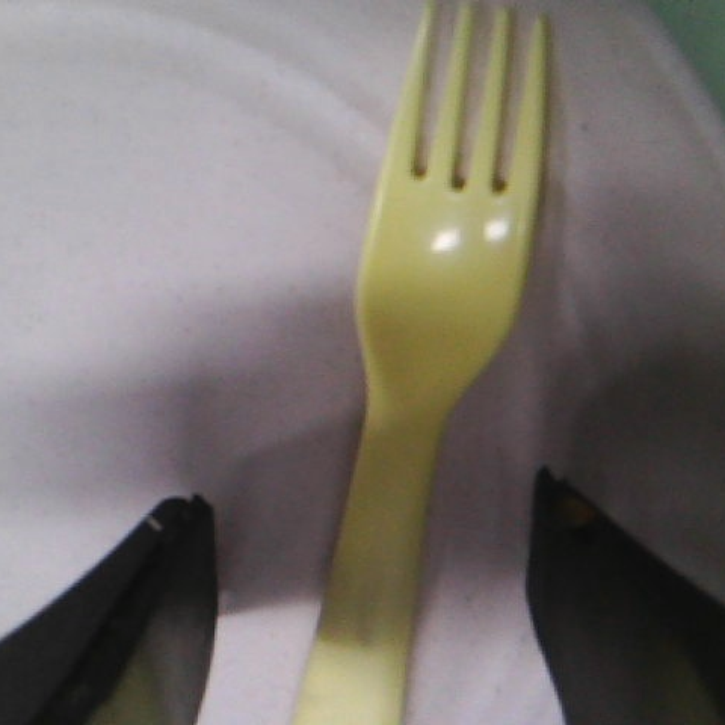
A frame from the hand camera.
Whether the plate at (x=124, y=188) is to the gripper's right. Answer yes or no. No
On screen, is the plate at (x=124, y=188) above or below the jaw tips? Above
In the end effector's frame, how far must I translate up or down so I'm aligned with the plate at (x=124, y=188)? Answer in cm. 5.1 up
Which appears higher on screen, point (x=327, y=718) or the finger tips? The finger tips
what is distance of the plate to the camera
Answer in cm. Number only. 12.7
